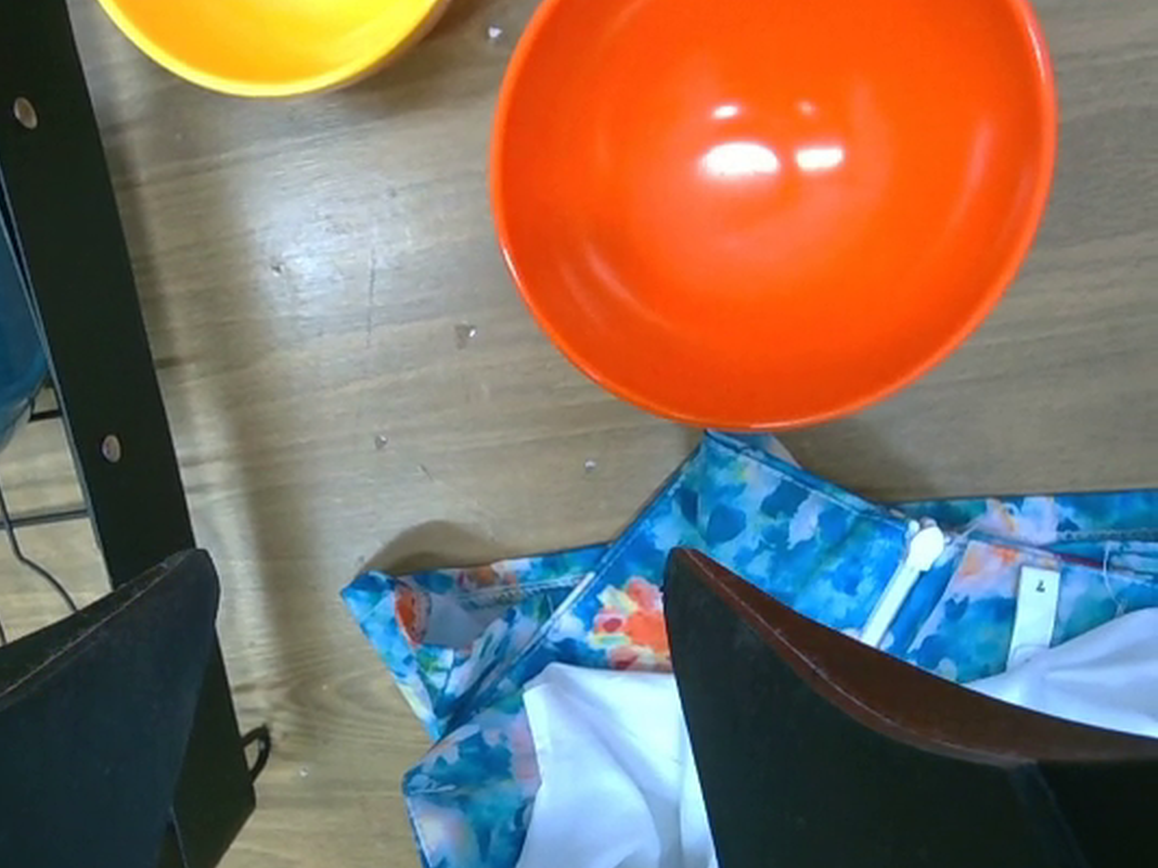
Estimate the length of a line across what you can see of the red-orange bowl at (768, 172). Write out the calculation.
True size ≈ 11.2 cm
Opposite edges: (491, 181), (1050, 181)
Size in the image = 1050 - 491 = 559 px
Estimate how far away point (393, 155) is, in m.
0.268
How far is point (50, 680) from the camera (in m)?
0.091
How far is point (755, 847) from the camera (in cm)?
10.2
